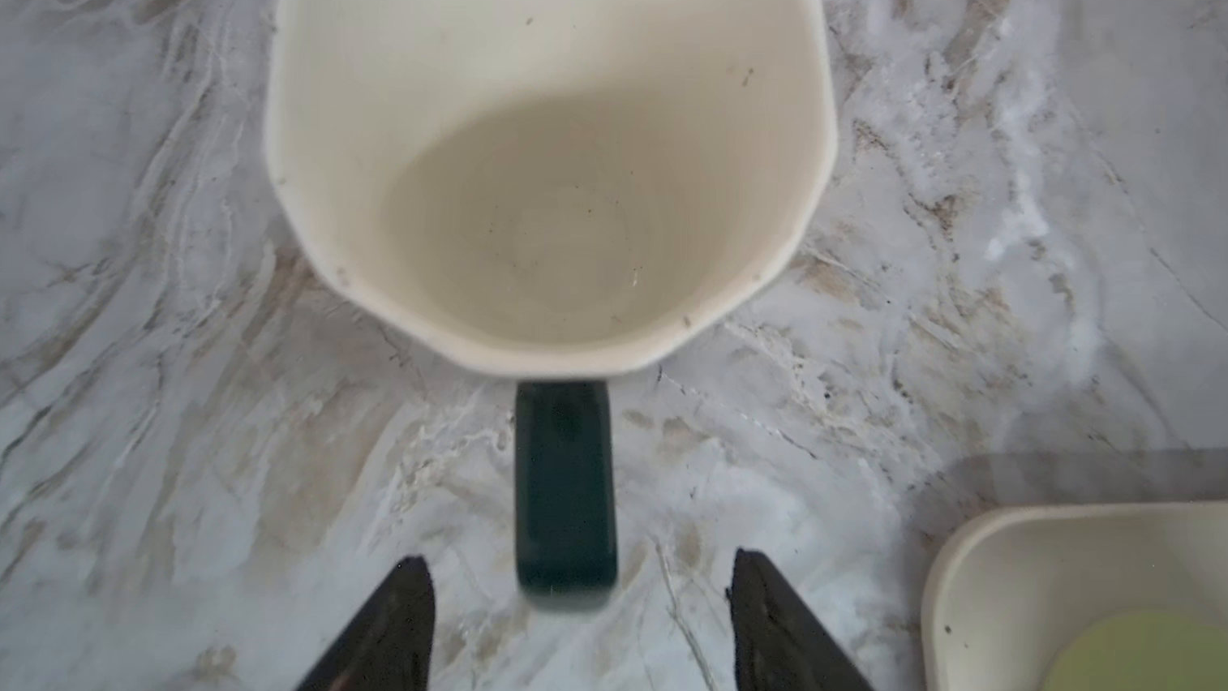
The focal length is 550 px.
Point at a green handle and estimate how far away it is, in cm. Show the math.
Pixel: (566, 525)
Edge pixels: (515, 488), (612, 486)
Size in pixels = √((612 − 515)² + (488 − 486)²) = 97 px
True size ≈ 1.5 cm
Distance from the camera = focal length × true size ÷ size in pixels = 550 × 1.5 ÷ 97 = 8.5 cm
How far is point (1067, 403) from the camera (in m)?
0.18
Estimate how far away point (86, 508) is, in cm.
17.7
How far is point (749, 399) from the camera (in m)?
0.18
